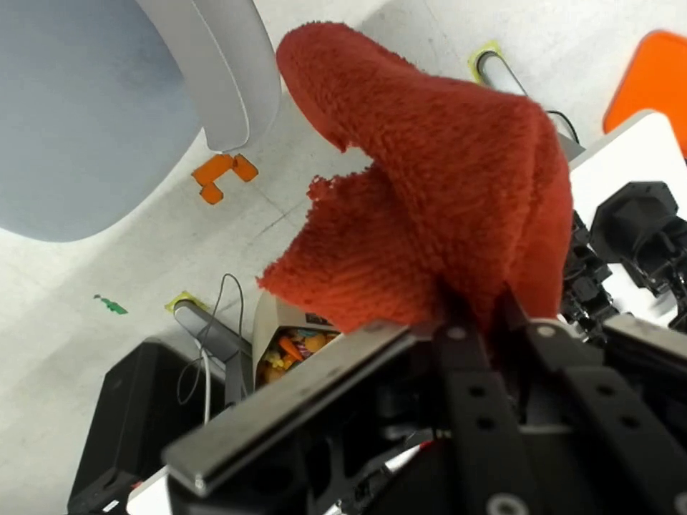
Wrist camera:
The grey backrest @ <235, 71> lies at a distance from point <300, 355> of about 3.6 feet.
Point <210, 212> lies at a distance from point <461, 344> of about 4.3 feet.
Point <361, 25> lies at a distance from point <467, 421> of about 4.1 feet.
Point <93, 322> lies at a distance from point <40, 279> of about 0.6 feet.
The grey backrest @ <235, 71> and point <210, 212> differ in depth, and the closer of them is the grey backrest @ <235, 71>.
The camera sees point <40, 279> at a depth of 4.6 feet.
